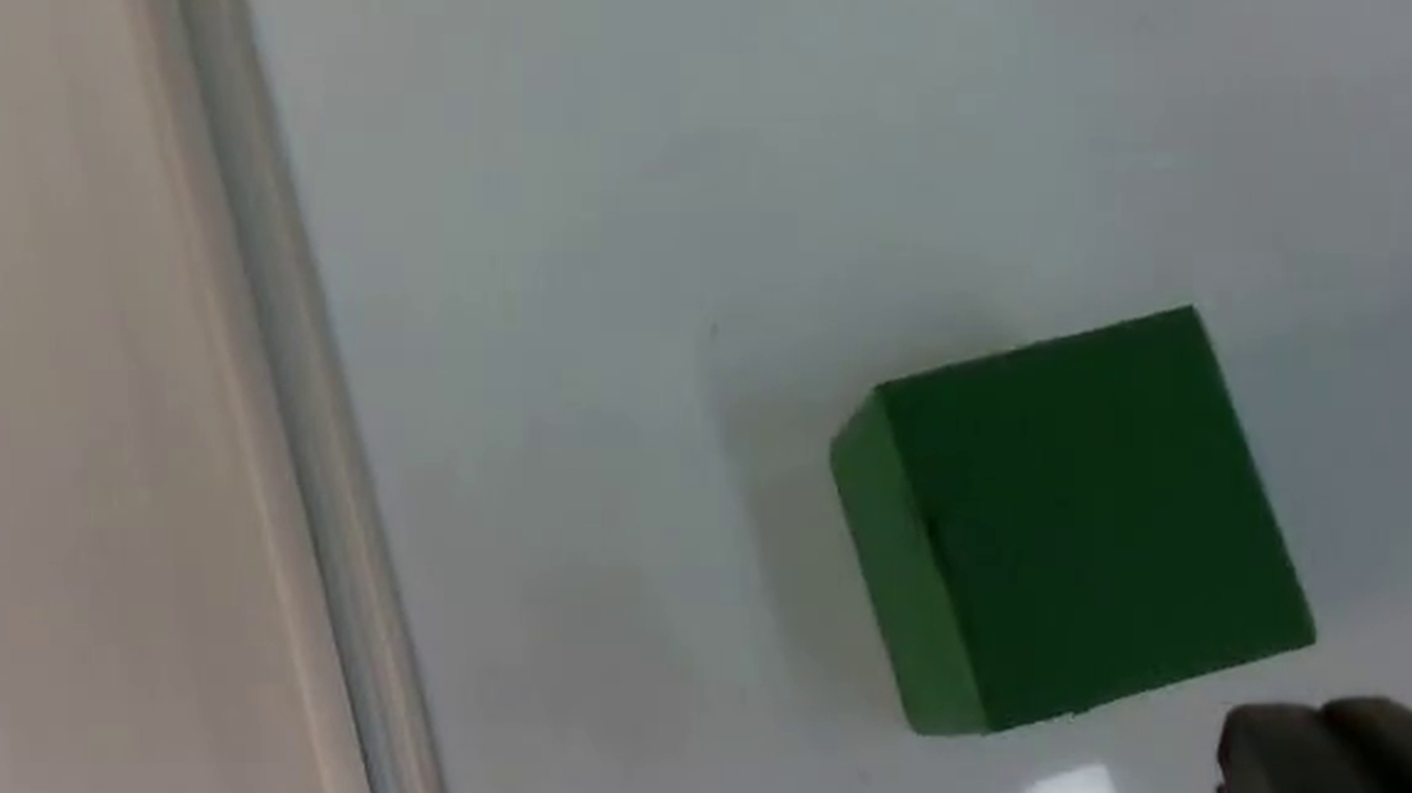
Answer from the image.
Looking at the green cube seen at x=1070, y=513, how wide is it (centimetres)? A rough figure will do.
Roughly 6 cm.

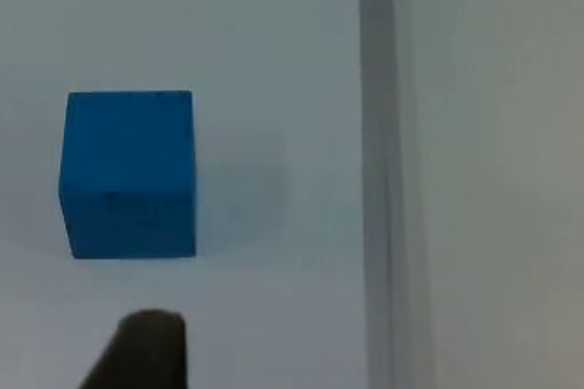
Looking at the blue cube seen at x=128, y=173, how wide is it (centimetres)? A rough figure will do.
Roughly 5 cm.

